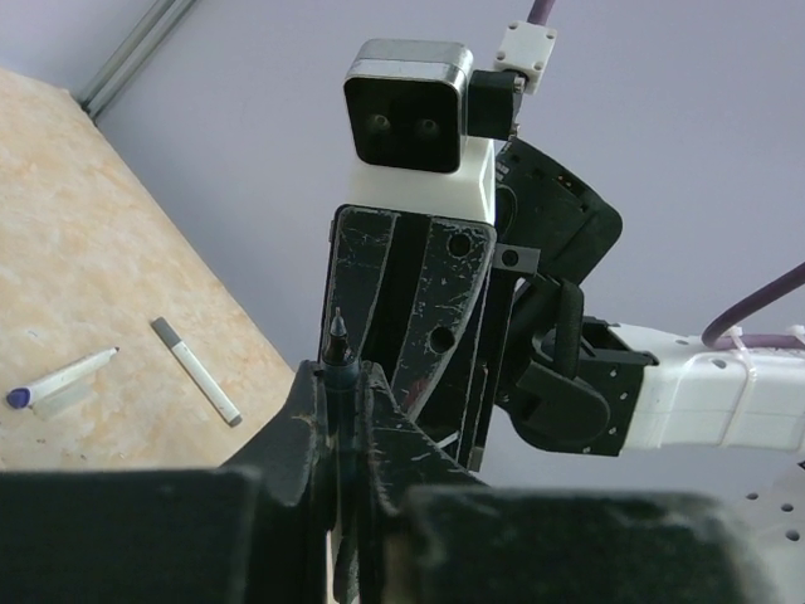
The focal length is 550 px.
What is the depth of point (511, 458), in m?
0.694
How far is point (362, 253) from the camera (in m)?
0.193
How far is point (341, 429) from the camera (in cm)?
9.9
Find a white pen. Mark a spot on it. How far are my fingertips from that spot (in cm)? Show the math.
Where the fingertips would meet: pixel (343, 373), depth ≈ 14.9 cm
White pen: pixel (214, 393), depth ≈ 49.5 cm
Forward = object depth - fingertip depth = 49.5 - 14.9 = 34.6 cm
Right of the fingertips ≈ -11.7 cm
Down from the fingertips ≈ 6.4 cm
Straight-line distance = sqrt(forward^2 + right^2 + down^2) = sqrt(34.6^2 + (-11.7)^2 + 6.4^2) = 37.1 cm
